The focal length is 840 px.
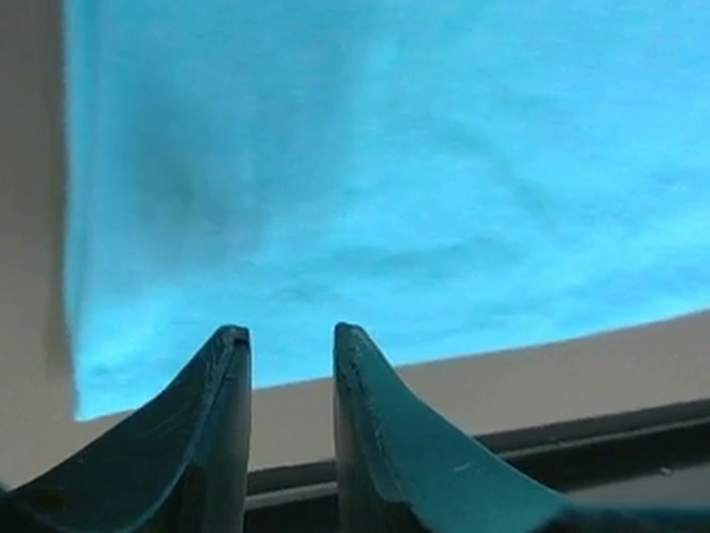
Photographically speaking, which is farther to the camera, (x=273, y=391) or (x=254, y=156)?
(x=273, y=391)

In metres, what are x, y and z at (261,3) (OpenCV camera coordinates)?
(-0.015, -0.043, 0.133)

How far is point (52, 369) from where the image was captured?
17.7cm

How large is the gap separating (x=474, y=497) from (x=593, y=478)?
26.3 cm

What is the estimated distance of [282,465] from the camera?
0.239 m

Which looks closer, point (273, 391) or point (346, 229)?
point (346, 229)

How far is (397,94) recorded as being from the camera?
0.158 meters

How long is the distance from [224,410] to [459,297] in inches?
4.13

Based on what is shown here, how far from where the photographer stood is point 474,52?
157mm

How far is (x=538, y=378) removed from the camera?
0.836 ft

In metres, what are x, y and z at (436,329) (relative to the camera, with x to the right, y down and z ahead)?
(0.019, 0.015, 0.204)

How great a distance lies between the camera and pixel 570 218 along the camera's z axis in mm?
197

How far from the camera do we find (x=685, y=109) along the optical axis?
0.187 metres

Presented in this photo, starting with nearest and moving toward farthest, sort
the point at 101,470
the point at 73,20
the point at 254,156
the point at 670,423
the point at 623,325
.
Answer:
the point at 101,470
the point at 73,20
the point at 254,156
the point at 623,325
the point at 670,423

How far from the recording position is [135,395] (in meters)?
0.175

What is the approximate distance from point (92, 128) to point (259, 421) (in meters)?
0.103

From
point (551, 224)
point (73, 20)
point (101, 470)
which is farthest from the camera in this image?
point (551, 224)

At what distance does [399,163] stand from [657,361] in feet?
0.478

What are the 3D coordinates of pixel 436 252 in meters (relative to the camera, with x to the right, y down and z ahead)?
(0.018, -0.003, 0.188)

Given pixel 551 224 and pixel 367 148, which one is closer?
pixel 367 148

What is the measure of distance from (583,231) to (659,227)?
0.024m

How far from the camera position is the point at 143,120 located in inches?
5.52

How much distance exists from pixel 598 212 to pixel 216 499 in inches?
5.45
